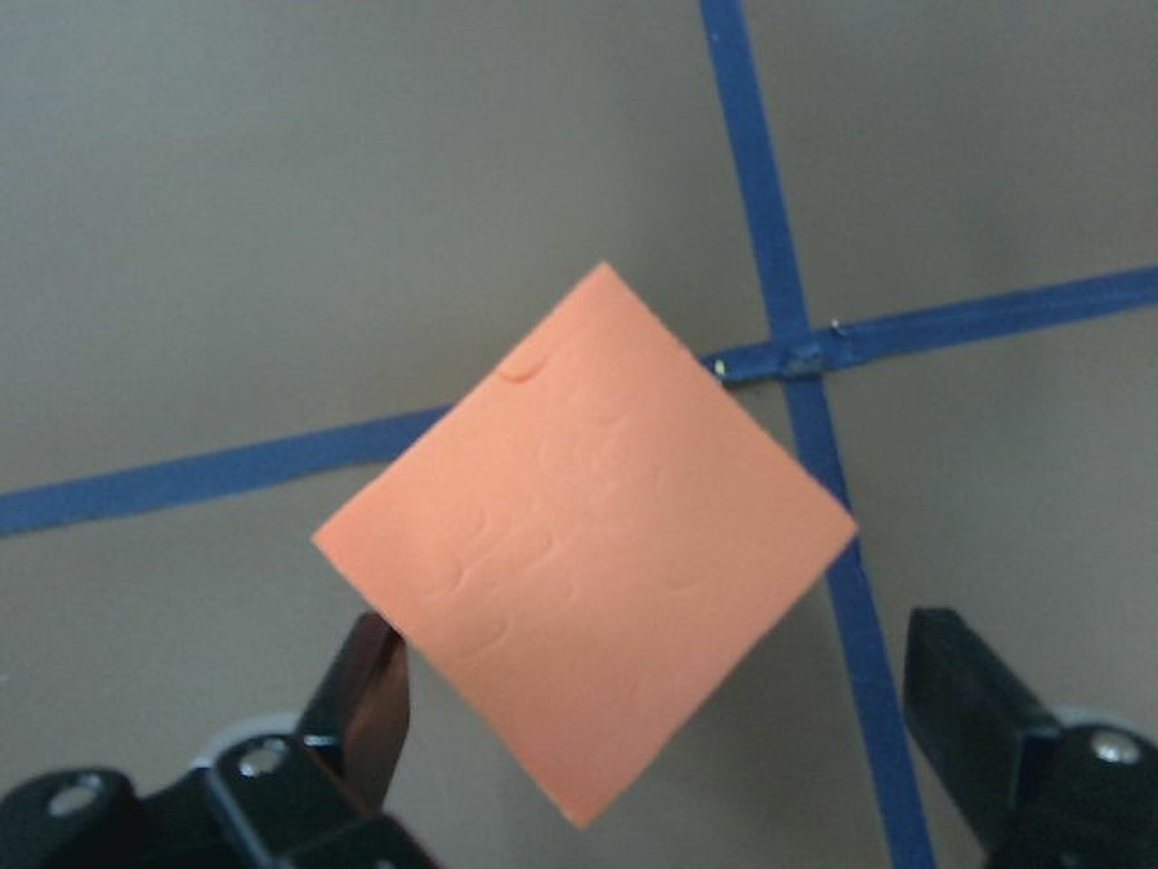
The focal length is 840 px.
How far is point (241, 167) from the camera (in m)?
0.204
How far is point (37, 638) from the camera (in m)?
0.180
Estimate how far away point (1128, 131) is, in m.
0.224
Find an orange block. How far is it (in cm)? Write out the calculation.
Location: (592, 534)
Endpoints: (449, 680), (739, 407)
Span in the image = sqrt((739 - 449)**2 + (680 - 407)**2) = 398 px
Real span ~ 6.4 cm
Depth = focal length * real span / span in the image = 840 * 6.4 / 398 = 13.5 cm
